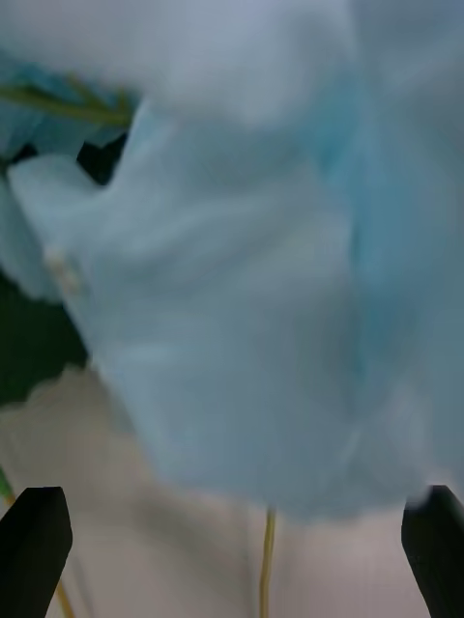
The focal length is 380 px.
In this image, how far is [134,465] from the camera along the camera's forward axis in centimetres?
13.7

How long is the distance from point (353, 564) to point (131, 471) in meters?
0.083

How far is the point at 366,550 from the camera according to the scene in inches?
4.97

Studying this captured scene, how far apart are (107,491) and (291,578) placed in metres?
0.072

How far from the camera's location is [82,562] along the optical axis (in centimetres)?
14.5

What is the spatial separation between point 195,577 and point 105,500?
43mm

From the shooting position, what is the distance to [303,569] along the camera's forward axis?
0.130m

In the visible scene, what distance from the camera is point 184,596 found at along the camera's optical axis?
0.139 meters

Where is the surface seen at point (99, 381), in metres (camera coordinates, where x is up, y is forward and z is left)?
(-0.026, 0.135, 0.046)

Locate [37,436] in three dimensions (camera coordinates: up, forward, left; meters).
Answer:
(-0.048, 0.142, 0.071)

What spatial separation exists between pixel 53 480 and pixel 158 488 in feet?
0.136

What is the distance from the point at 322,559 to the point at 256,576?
2.4 cm

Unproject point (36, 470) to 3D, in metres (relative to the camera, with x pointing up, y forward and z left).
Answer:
(-0.061, 0.144, 0.073)

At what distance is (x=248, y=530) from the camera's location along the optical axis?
13.2cm

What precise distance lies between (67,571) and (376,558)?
0.116 meters

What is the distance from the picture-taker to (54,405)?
13.9 centimetres

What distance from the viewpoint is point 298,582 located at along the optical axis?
0.431 feet

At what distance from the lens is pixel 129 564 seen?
0.142 m
